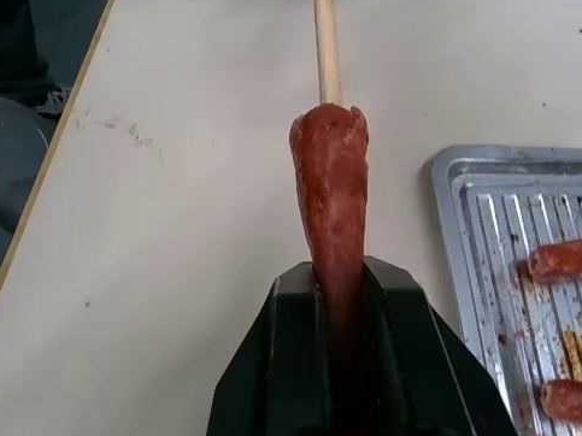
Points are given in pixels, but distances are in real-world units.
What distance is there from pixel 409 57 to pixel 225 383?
230 millimetres

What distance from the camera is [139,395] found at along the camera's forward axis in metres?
0.17

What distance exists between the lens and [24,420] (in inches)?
6.33

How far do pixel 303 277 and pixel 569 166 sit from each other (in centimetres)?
19.1

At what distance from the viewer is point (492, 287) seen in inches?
7.63

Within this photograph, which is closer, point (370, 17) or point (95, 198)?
point (95, 198)

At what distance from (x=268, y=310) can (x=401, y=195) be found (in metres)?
0.15

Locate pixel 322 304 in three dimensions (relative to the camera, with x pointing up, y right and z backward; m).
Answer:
(-0.015, 0.005, -0.081)

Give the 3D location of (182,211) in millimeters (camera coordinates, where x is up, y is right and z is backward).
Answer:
(3, -46, -204)

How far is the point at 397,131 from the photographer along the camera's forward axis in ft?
0.76

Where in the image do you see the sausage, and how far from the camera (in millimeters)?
[331,206], 86 millimeters

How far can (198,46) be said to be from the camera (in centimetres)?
24.9

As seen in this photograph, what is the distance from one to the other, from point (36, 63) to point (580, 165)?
1.03 metres

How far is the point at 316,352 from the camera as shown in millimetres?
64

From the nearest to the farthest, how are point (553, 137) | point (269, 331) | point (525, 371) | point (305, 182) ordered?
point (269, 331) → point (305, 182) → point (525, 371) → point (553, 137)

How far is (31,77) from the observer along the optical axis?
985 mm

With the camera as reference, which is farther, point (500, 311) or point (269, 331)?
point (500, 311)

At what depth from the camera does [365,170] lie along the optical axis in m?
0.09
